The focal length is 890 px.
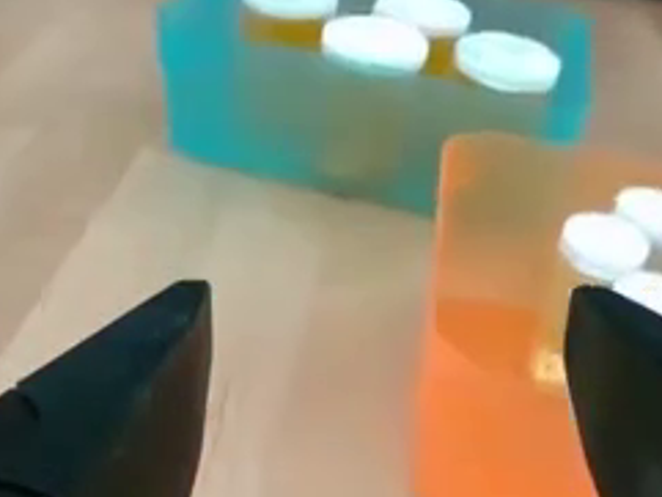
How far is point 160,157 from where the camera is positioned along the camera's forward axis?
1.326ft

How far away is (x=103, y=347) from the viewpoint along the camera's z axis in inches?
3.40

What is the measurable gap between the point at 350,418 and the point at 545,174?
110 mm

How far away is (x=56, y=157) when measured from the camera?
0.392 meters

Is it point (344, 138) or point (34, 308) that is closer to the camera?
point (34, 308)

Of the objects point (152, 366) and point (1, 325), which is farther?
point (1, 325)

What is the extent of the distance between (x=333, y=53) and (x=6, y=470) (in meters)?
0.311

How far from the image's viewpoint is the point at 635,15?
65.4 cm

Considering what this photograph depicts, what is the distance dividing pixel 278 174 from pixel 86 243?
0.304 feet

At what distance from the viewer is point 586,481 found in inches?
9.30

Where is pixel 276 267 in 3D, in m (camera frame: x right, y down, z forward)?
(-0.022, 0.007, 0.349)

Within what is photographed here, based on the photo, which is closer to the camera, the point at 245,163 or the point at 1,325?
the point at 1,325

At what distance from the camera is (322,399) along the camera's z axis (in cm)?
29.5

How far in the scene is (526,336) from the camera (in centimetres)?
33.5

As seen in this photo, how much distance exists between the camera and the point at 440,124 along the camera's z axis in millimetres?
358

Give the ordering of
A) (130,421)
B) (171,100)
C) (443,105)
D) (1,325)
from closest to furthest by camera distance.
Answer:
(130,421), (1,325), (443,105), (171,100)

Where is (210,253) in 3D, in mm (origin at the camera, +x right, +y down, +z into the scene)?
(-48, 2, 352)

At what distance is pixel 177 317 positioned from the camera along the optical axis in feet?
0.310

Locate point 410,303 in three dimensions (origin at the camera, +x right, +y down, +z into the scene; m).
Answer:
(0.030, 0.020, 0.342)

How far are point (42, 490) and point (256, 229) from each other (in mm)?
308

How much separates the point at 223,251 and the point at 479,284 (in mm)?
100

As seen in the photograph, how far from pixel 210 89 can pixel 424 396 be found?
0.187 meters

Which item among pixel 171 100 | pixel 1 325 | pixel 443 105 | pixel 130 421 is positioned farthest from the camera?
pixel 171 100
